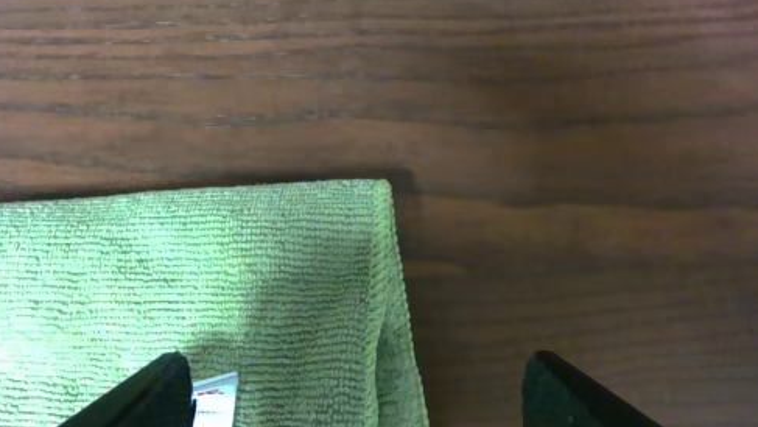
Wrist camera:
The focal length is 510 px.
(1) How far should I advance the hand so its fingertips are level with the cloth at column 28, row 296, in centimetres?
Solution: 3.8
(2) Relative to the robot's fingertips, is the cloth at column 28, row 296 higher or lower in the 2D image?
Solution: higher
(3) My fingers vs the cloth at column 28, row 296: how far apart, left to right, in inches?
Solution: left 3.3
